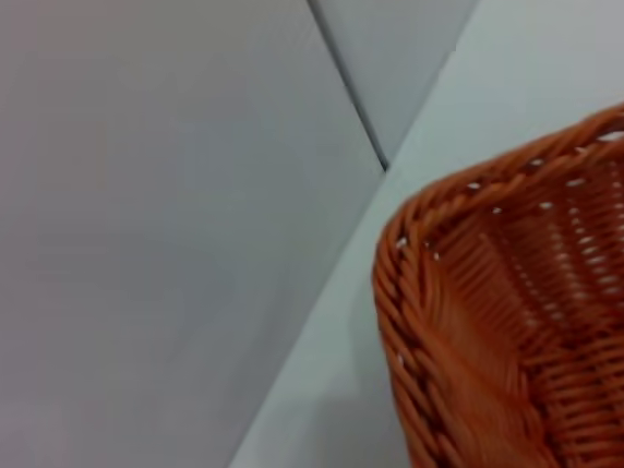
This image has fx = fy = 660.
What's the camera's distance to the surface at (387, 421)?
A. 604 millimetres B. 278 millimetres C. 128 millimetres
B
How far away from the viewer does the surface at (279, 79) sit?
A. 385 millimetres B. 236 millimetres C. 628 millimetres
B
Check: the surface at (575, 320) nearer than 200 millimetres to camera?
A. No B. Yes
A
Please compute the straight-line distance between the surface at (373, 435) and the surface at (55, 466).
A. 128 millimetres B. 224 millimetres
A
